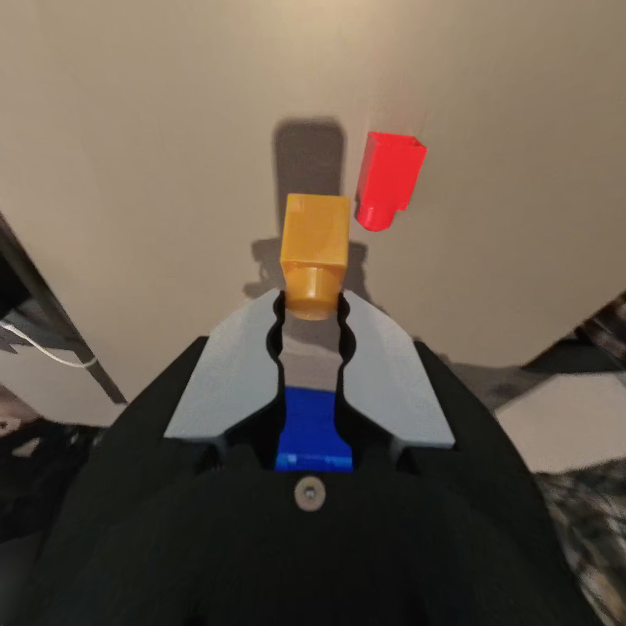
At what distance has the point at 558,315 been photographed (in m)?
0.29

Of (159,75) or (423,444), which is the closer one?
(423,444)

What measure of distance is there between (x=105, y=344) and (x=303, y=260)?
0.35m

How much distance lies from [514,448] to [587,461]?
240.6cm

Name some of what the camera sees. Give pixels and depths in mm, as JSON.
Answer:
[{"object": "yellow block", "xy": [315, 244], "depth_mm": 119}, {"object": "blue block", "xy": [310, 430], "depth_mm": 358}, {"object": "red block", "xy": [389, 179], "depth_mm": 166}, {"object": "grey table", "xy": [135, 169], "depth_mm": 192}]

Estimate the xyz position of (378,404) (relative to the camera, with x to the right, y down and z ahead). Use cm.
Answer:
(1.8, 2.5, 7.1)

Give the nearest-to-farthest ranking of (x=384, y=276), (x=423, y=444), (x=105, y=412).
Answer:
(x=423, y=444) → (x=384, y=276) → (x=105, y=412)

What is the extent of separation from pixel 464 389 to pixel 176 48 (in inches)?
8.72

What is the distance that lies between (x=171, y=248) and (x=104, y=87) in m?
0.11

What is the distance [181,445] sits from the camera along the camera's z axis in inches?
2.39

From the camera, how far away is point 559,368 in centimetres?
45.1

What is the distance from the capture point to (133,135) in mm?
177

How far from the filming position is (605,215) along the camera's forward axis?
0.21m

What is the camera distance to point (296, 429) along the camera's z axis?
35.6 cm

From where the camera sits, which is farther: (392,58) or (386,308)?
(386,308)

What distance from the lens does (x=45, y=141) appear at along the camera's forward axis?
0.18 meters

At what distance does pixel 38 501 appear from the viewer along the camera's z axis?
59.51 inches

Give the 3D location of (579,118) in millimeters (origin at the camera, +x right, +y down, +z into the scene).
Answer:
(170, -124, 167)
